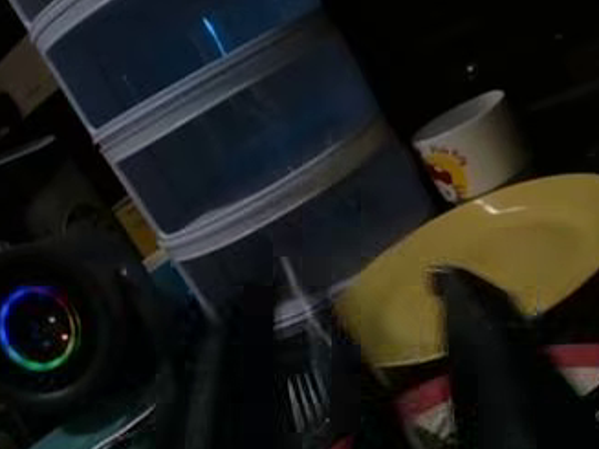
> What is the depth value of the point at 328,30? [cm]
59.7cm.
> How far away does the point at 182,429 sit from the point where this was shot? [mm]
76mm.
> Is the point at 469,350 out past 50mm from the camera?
Yep.
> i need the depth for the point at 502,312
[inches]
3.5in.
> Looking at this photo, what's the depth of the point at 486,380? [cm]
8.4cm.
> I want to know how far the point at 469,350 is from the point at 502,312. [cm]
0.6cm.
